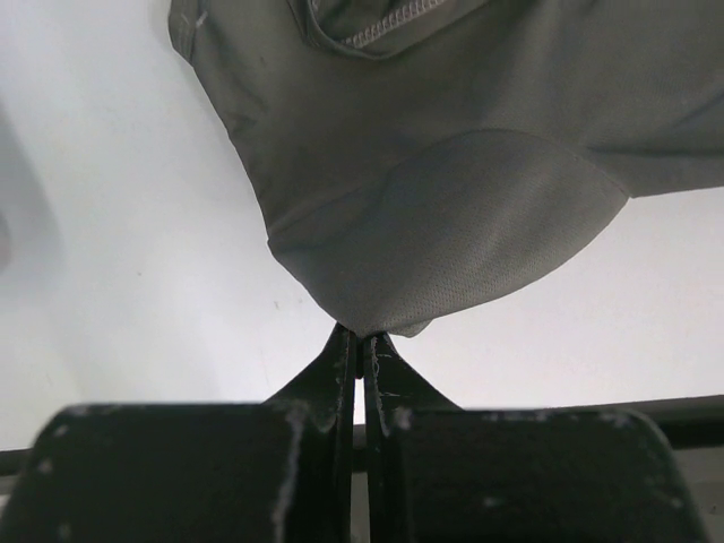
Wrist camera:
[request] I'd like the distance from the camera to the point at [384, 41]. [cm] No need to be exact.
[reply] roughly 22cm
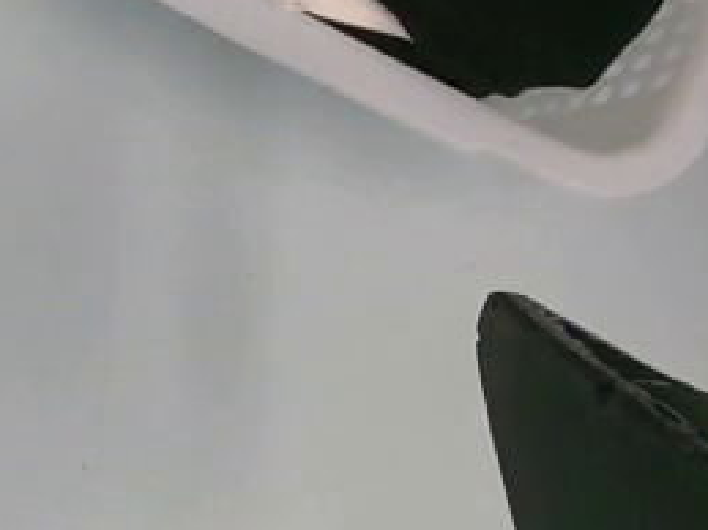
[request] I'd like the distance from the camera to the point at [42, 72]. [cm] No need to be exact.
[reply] roughly 39cm
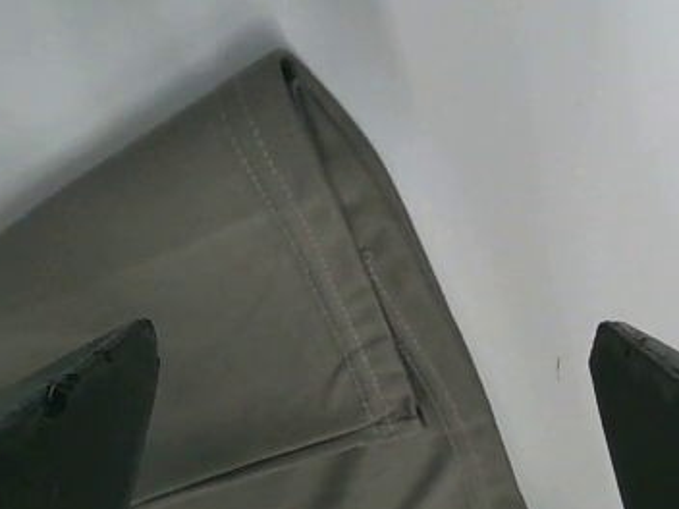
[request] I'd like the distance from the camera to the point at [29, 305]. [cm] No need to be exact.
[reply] roughly 24cm
